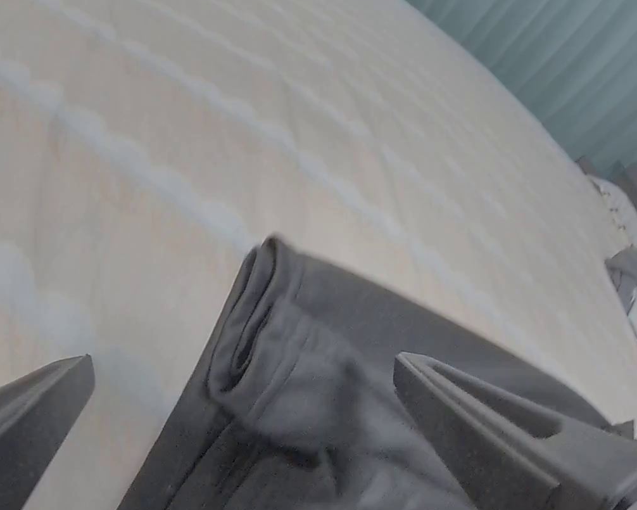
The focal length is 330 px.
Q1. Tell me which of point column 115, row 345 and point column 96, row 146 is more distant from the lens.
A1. point column 96, row 146

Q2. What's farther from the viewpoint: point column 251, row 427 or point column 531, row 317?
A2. point column 531, row 317

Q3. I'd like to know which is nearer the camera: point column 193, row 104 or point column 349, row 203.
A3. point column 193, row 104

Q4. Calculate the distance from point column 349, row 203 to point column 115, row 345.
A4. 16 cm

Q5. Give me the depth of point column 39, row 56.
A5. 12 cm

